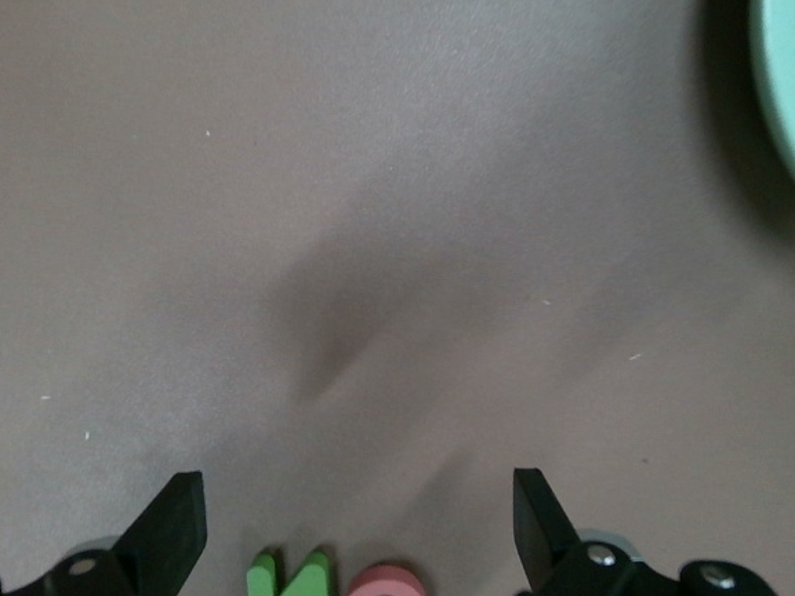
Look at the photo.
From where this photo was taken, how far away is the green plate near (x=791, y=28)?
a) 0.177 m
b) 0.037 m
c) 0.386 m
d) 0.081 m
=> a) 0.177 m
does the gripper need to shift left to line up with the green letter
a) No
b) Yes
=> b) Yes
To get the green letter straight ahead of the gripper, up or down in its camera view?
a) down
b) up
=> a) down
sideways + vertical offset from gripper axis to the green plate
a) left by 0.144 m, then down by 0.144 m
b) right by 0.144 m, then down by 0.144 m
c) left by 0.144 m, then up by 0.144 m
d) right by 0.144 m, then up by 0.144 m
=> d) right by 0.144 m, then up by 0.144 m
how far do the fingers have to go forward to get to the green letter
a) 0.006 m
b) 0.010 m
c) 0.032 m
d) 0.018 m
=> c) 0.032 m
